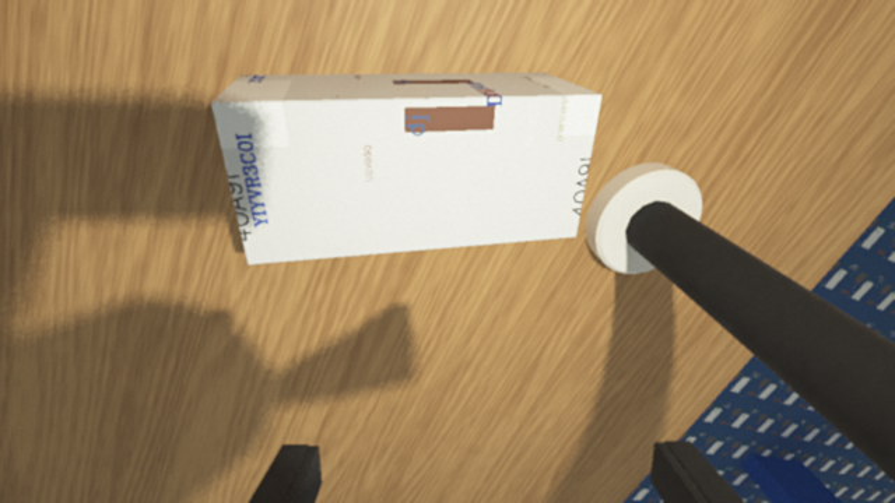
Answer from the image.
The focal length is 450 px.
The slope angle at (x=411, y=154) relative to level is 0°.
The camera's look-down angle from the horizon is 58°.
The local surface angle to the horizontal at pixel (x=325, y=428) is 0°.
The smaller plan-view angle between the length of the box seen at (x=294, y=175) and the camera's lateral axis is 1°.
